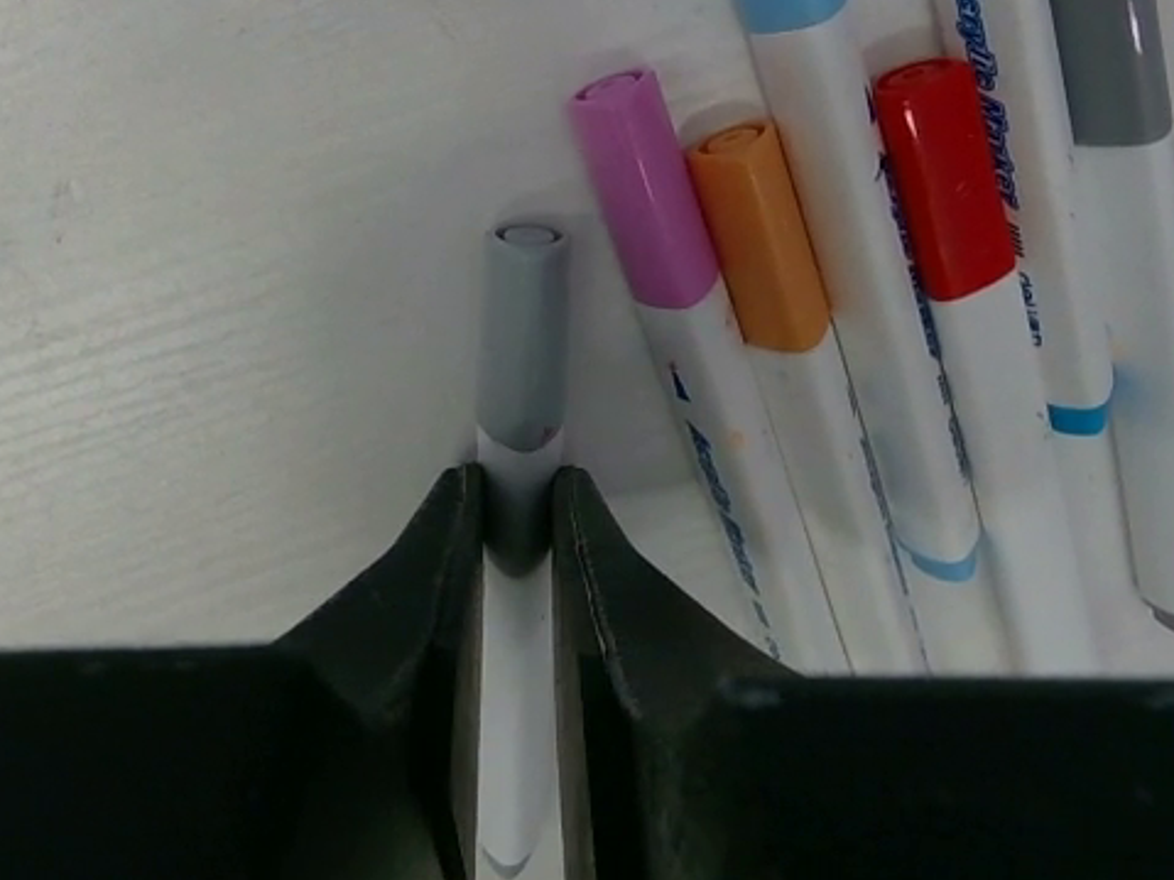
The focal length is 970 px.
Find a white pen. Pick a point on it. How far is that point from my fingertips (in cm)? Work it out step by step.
Where the fingertips would meet: pixel (515, 438), depth: about 14.9 cm
White pen: pixel (927, 104), depth: about 12.0 cm
Ahead = object depth - fingertip depth = 12.0 - 14.9 = -2.9 cm
Right of the fingertips: about 5.2 cm
Down from the fingertips: about -4.5 cm
Straight-line distance = sqrt(ahead^2 + right^2 + down^2) = sqrt((-2.9)^2 + 5.2^2 + (-4.5)^2) = 7.5 cm
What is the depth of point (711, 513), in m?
0.155
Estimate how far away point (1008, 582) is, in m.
0.156
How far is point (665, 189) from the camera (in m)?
0.126
